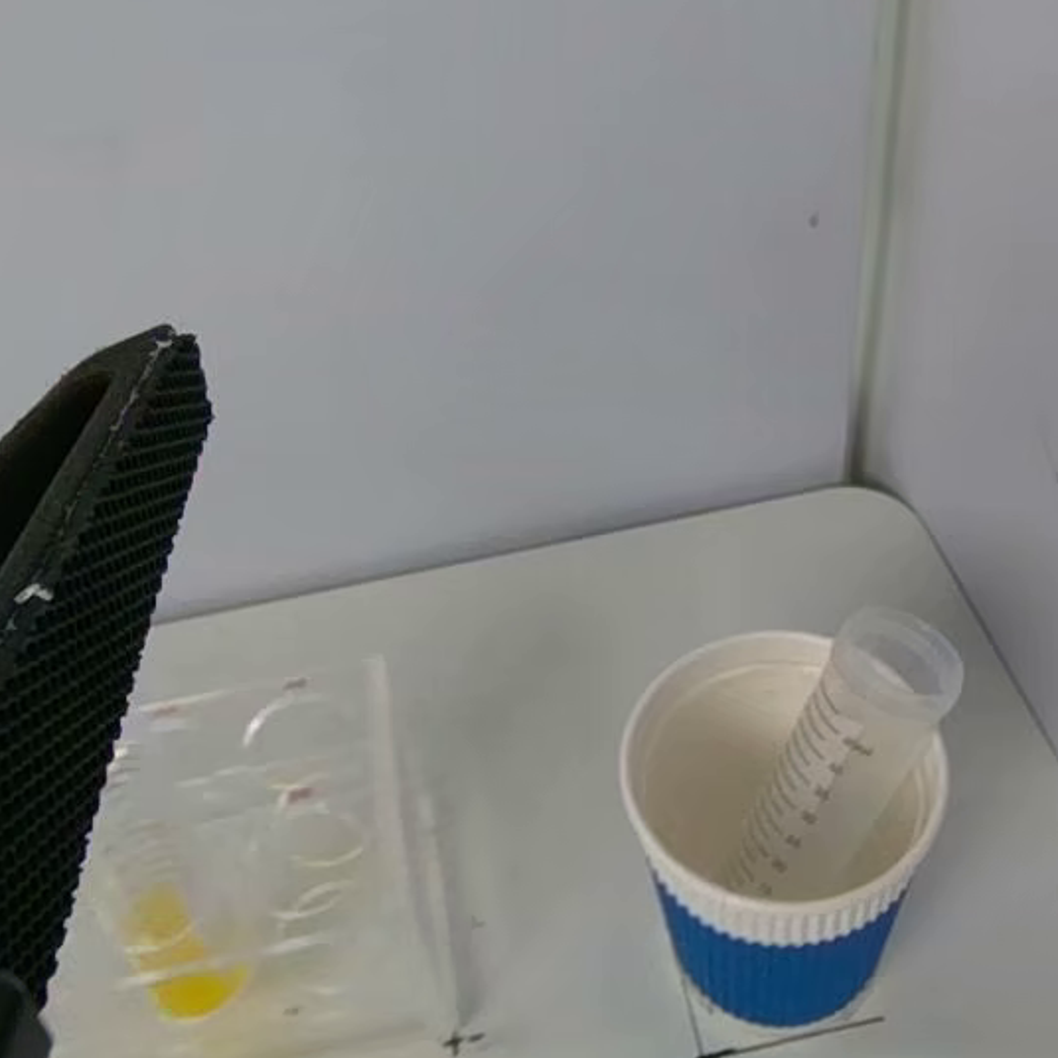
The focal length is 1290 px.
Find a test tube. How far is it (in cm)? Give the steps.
Position in the image: (885, 695)
Opposite edges: (790, 737), (899, 789)
Span in pixels = √((899 − 790)² + (789 − 737)²) = 121 px
True span ≈ 2.8 cm
Depth = focal length × true span / span in pixels = 1290 × 2.8 / 121 = 29.9 cm
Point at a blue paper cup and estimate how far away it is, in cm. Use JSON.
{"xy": [780, 958], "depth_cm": 30.1}
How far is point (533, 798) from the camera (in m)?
0.40
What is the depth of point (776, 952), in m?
0.30
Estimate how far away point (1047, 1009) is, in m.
0.34
